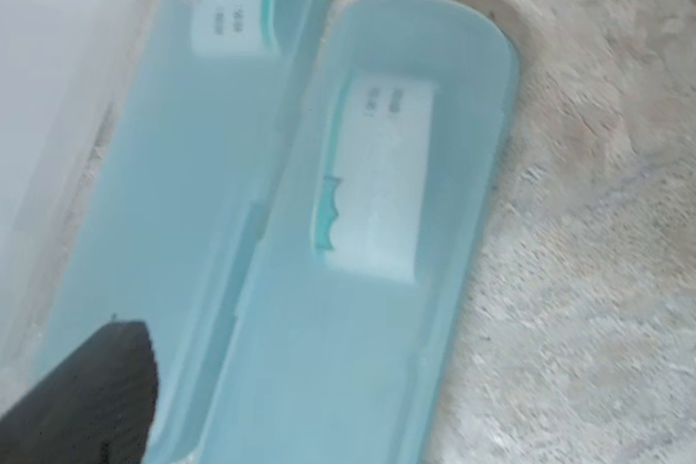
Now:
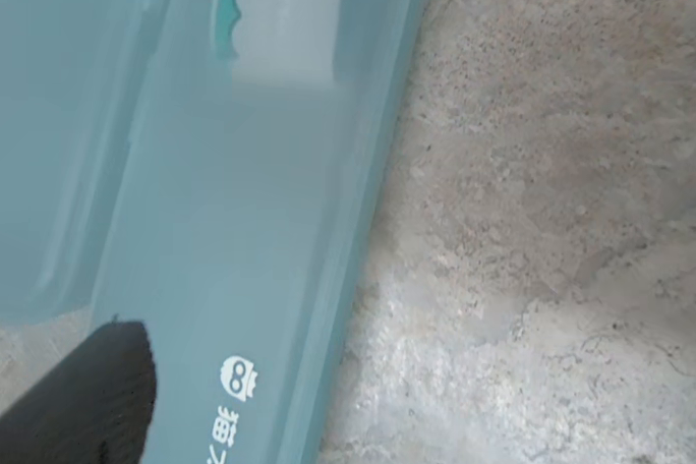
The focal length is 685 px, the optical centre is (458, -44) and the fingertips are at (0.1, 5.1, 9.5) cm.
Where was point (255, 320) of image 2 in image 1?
out of view
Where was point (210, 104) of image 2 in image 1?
[308, 290]
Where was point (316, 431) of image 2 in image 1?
out of view
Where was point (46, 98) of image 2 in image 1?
[164, 269]
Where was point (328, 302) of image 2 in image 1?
out of view
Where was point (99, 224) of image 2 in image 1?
[204, 385]
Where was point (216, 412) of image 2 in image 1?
out of view
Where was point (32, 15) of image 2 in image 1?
[155, 195]
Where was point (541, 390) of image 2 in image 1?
out of view
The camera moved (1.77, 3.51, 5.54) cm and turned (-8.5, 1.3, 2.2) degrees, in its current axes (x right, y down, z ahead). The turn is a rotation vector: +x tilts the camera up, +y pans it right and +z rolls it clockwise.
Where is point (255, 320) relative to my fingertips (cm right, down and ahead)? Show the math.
Same point in image 1: out of view, so can't triangulate
Depth by eye ~ 18.4 cm
Right of the camera ~ -5.4 cm
Down from the camera ~ 9.1 cm
Offset = (right, down, depth) - fingertips = (-5.4, 9.1, 18.4) - (0.1, 5.1, 9.5) = (-5.5, 4.0, 8.9) cm
Between the fingers? no
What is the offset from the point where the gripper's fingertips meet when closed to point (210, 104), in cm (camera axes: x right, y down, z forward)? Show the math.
Same point in image 1: (308, 290)
Lens distortion: small
Without the rotation = (308, 290) rotated by (8.5, -1.3, -2.2) degrees = (311, 179)
Parallax in x = 311 - 210 = 101 px
Pixels from centre = 311 - 458 = -147 px
Depth = (focal length * move right - pixels from centre * move ahead) / parallax = (685 * 1.77 - (-147) * 5.54) / 101 = (1212.45 - (-814.38)) / 101 = 2026.83 / 101 = 20.1 cm
Right of the camera ~ -7.2 cm
Down from the camera ~ 4.0 cm
Offset = (right, down, depth) - fingertips = (-7.2, 4.0, 20.1) - (0.1, 5.1, 9.5) = (-7.3, -1.1, 10.6) cm
Between the fingers? no
